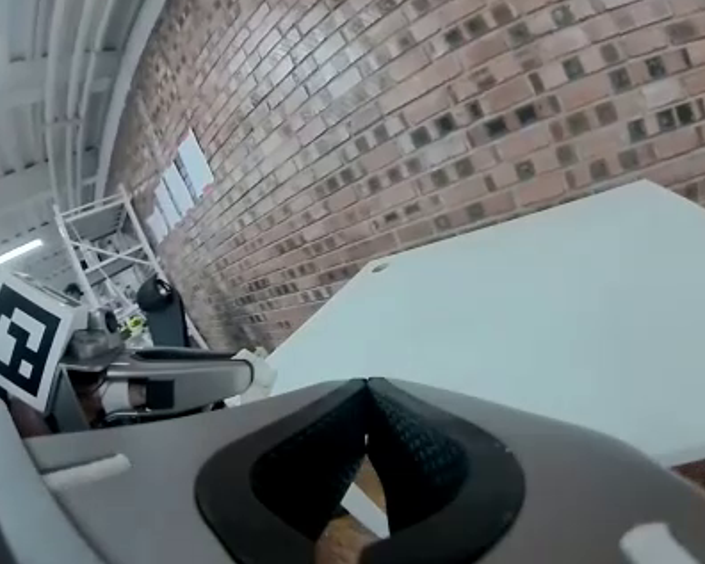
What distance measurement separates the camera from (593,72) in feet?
1.12

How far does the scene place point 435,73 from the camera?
0.52 m

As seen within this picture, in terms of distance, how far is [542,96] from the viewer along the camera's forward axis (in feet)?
1.41

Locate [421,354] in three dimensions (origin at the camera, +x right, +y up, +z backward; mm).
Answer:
(90, -98, -348)

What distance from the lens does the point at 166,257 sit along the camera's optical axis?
74.32 inches

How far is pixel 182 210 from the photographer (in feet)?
4.71

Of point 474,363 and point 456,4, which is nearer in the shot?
point 474,363

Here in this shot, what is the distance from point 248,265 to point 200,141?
64.6 cm

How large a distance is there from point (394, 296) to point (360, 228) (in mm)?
367

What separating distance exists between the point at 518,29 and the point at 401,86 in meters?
0.32

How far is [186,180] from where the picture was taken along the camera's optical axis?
1276 mm

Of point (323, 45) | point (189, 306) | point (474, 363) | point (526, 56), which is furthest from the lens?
point (189, 306)

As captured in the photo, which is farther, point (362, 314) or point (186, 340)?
point (186, 340)

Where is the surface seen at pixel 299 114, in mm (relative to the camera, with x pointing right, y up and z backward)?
(-175, 533, -759)

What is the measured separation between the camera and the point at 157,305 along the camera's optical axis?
1.24 metres

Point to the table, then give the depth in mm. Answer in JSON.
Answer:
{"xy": [595, 296], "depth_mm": 249}

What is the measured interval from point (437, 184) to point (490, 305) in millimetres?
420

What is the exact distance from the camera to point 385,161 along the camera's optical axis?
701mm
